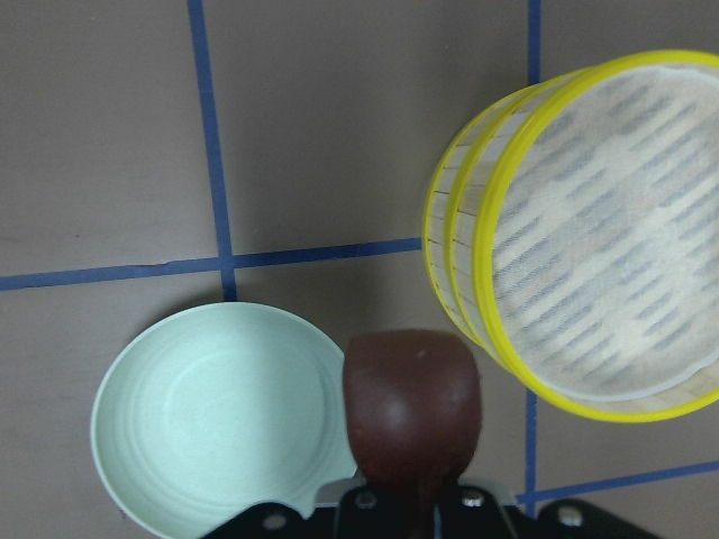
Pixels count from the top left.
Tell me how far into the scene the spot at pixel (112, 523) sits, measured from the camera. Tell me briefly.
Somewhere near 41.6 centimetres.
So how much further back is the spot at pixel (328, 100) than the spot at pixel (356, 341), then? Tell me briefly.
23.3 centimetres, approximately.
What's the extra depth of the spot at pixel (309, 273) beyond the spot at pixel (695, 97)? Tell me briefly.
Around 7.7 centimetres, I think.
How far away from the viewer does the spot at pixel (309, 340) sit? Tell me briefly.
Estimated at 39.3 centimetres.
Give me the depth of the spot at pixel (171, 480). Tell me briefly.
Roughly 40.8 centimetres.
